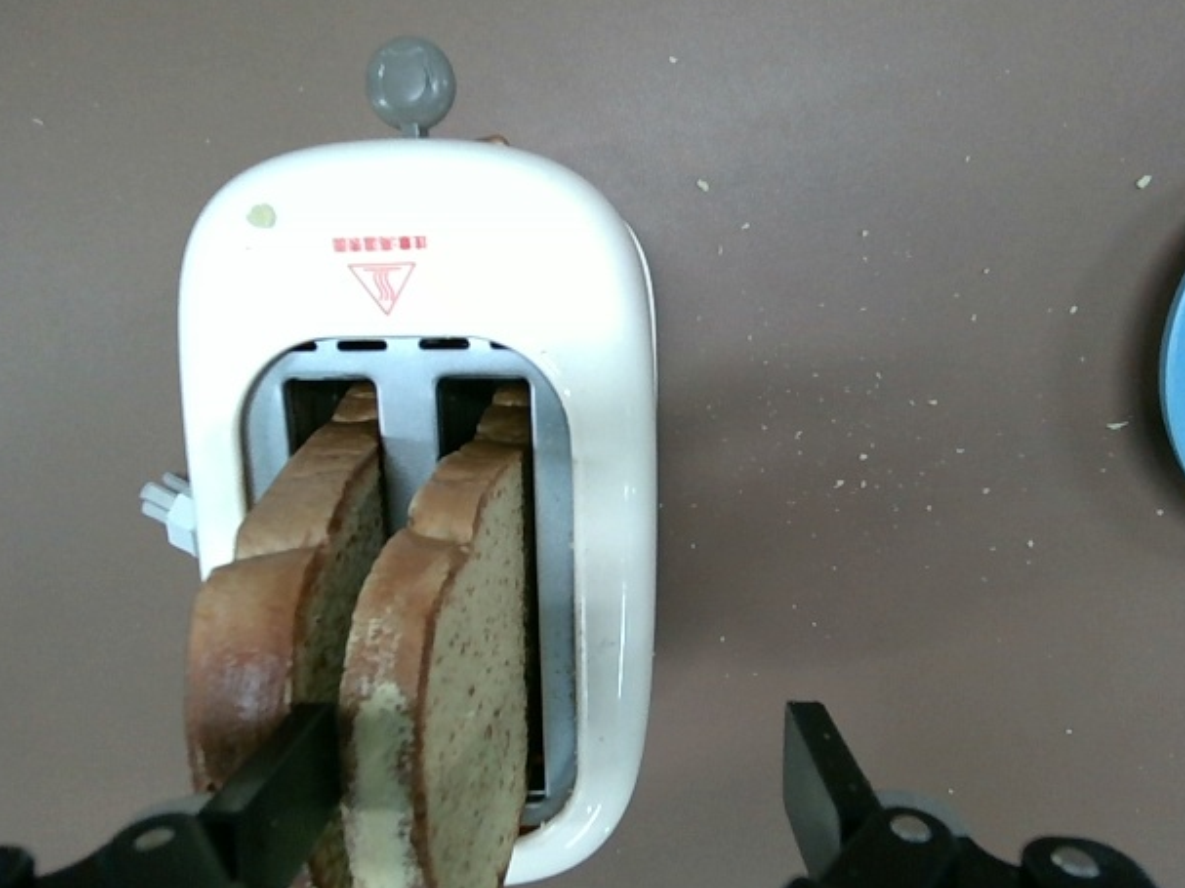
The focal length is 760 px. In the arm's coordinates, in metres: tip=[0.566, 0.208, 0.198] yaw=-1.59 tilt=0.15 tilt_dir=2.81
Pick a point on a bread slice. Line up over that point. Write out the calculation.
Bread slice: at (434, 686)
Going straight down, the gripper lands at: (582, 613)
Gap right in the picture ≈ -0.024 m
Gap up in the picture ≈ 0.015 m (measured parallel to the ground, though from here the point appears below the landing spot)
Picture right, in the arm's axes = (cos(yaw), sin(yaw)) = (cos(-1.59), sin(-1.59)) = (-0.019, -1.000)
Picture up, in the arm's axes = (-sin(yaw), cos(yaw)) = (1.000, -0.019)
Move = gap right * picture right + gap up * picture up = -0.024 * (-0.019, -1.000) + 0.015 * (1.000, -0.019) = (0.015, 0.024) m
New position = tip + move = (0.566, 0.208) + (0.015, 0.024) = (0.581, 0.232) m
Distance to move = sqrt(0.015^2 + 0.024^2) = 0.028 m
Lined up before the move (within 0.02 m)? 0.028 >= 0.02, so no
